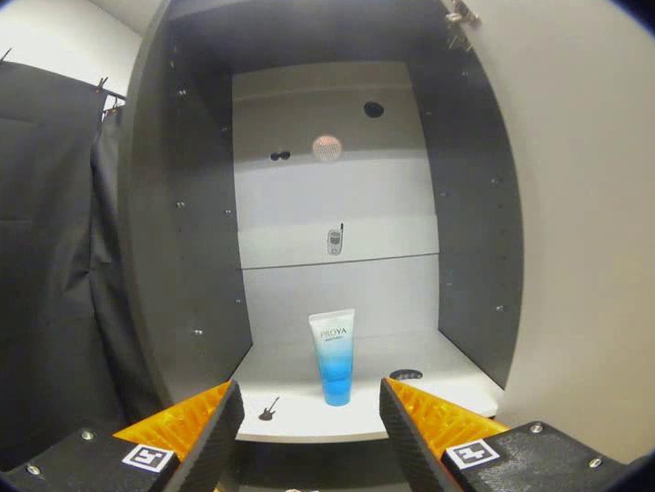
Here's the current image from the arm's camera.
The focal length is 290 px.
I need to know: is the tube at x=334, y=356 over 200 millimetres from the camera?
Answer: yes
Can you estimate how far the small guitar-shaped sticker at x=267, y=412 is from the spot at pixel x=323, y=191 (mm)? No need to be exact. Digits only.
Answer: 391
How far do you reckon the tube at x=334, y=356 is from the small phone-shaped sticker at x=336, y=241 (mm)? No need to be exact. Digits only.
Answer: 253
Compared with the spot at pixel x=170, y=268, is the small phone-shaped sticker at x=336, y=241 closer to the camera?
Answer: no
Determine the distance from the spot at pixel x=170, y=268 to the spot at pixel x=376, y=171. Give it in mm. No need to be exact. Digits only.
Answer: 377
